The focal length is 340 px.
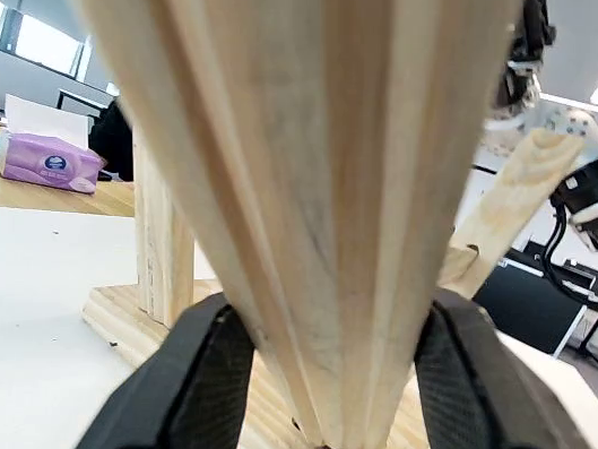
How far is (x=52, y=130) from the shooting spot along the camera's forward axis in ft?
2.08

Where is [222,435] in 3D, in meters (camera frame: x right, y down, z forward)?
(-0.016, 0.045, 0.069)

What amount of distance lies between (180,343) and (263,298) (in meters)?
0.02

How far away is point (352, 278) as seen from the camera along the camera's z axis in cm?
5.8

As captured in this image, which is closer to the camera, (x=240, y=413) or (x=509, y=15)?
(x=509, y=15)

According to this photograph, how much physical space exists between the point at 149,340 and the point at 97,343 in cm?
4.1

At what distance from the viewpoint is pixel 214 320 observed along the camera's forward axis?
0.238ft

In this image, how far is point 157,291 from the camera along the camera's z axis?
216mm

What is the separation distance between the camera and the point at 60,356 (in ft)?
0.67

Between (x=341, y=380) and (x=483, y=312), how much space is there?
0.04m

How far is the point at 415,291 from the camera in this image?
59mm

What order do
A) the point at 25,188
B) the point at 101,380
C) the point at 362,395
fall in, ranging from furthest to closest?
the point at 25,188 → the point at 101,380 → the point at 362,395

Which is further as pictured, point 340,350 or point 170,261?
point 170,261

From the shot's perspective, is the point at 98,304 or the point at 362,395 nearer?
the point at 362,395

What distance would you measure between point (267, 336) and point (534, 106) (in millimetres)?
341

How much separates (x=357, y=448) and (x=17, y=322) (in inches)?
8.68

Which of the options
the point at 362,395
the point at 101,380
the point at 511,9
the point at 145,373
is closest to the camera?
the point at 511,9

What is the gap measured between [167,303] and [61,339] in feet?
0.23

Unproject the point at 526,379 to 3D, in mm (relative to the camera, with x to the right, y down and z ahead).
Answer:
(39, 27, 54)

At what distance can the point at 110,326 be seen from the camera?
0.23 metres

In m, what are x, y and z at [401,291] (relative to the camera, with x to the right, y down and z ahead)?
(0.018, 0.012, 0.059)

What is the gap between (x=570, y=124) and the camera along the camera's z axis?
0.30 m

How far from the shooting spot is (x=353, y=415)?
0.312 feet
